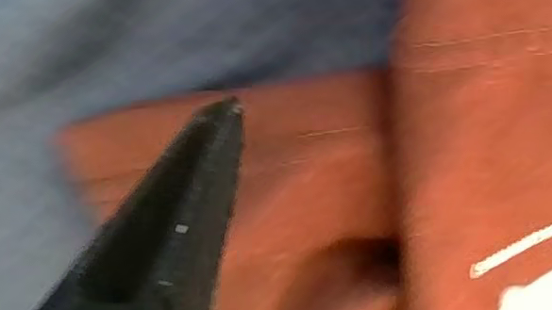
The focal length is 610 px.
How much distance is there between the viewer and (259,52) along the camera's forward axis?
7.34 inches

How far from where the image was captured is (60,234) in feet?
0.594

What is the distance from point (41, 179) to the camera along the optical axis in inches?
6.86

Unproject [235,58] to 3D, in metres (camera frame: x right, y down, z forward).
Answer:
(-0.011, -0.029, 0.184)

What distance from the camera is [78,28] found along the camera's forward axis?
0.164 meters

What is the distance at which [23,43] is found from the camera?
161mm

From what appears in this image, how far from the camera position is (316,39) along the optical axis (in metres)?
0.192

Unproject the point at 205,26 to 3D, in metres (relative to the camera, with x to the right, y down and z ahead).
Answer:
(-0.019, -0.037, 0.177)

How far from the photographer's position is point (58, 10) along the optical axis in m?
0.161

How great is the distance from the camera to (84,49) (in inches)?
6.57

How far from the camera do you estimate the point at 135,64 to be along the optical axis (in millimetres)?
174

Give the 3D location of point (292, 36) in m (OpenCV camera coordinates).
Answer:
(0.006, -0.037, 0.188)
